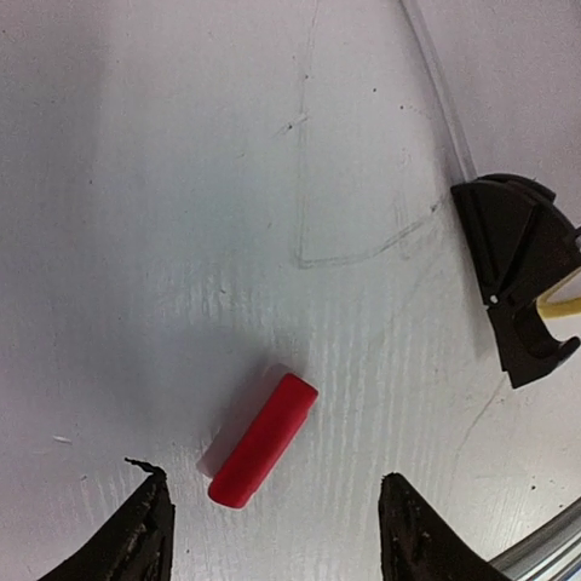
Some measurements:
left/right distance from the fingertips to the red marker cap
Left by 1.0 centimetres
